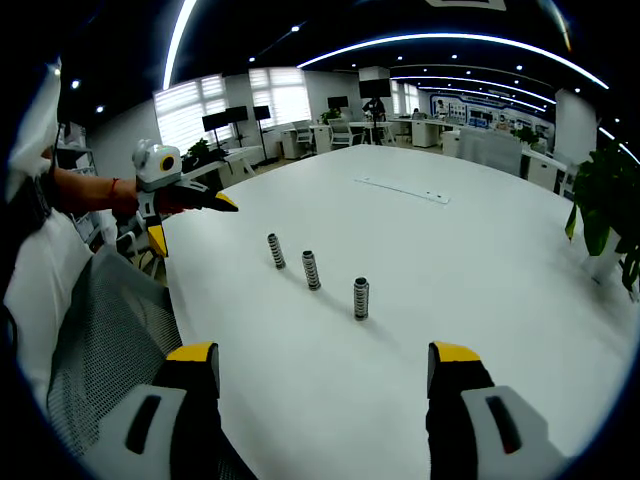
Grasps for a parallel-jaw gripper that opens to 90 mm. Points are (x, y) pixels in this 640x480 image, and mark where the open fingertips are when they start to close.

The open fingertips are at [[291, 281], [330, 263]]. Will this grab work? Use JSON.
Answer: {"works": true}

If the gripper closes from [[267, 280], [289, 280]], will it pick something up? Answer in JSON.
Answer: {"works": false, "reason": "misses"}

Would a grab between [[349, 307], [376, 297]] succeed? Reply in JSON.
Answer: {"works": true}

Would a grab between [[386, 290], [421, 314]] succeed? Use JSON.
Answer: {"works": false, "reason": "misses"}

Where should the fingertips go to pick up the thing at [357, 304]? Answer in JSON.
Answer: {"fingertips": [[344, 300], [378, 300]]}

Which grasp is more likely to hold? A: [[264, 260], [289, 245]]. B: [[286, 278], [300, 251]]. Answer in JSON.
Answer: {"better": "A", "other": "misses"}

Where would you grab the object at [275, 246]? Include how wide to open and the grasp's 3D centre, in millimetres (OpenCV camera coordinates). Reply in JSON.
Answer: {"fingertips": [[263, 256], [289, 248]], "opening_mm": 43, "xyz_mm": [-72, 7, 321]}

